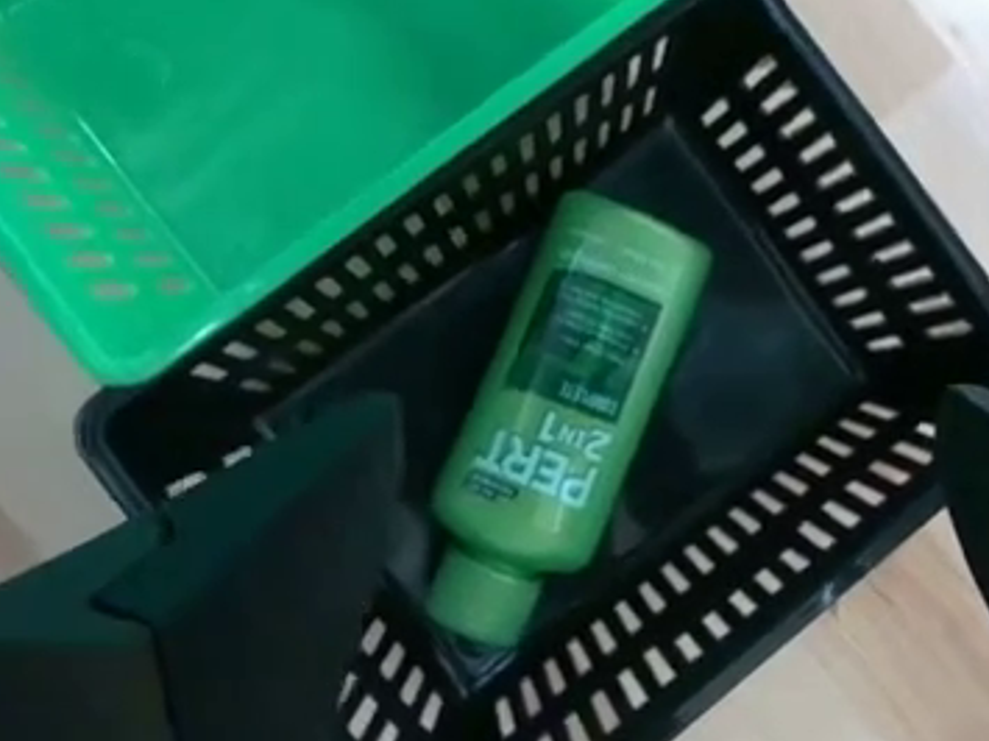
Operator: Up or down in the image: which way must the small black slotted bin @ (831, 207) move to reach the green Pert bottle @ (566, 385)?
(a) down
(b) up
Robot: (a) down
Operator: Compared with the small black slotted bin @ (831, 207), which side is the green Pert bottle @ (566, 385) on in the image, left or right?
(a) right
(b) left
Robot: (b) left
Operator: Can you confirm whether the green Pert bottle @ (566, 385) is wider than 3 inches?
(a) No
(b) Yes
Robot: (a) No
